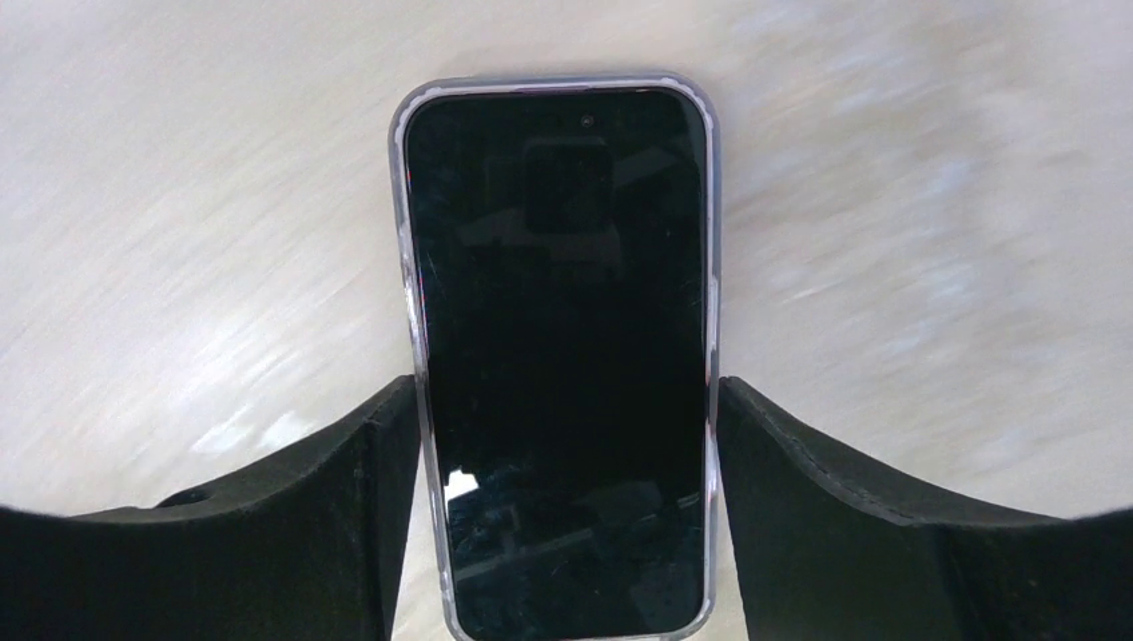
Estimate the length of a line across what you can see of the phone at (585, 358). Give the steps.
Real size ≈ 7.3 cm
Edges: (416, 364), (715, 354)
Apparent size = √((715 − 416)² + (364 − 354)²) = 299 px
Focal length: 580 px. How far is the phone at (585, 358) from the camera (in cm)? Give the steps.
Depth = focal length × real size / apparent size = 580 × 7.3 / 299 = 14.2 cm
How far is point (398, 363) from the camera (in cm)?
15.2
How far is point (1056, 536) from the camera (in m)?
0.044
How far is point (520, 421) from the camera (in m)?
0.144
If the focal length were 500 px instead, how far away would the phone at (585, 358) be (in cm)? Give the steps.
Depth = focal length × real size / apparent size = 500 × 7.3 / 299 = 12.2 cm
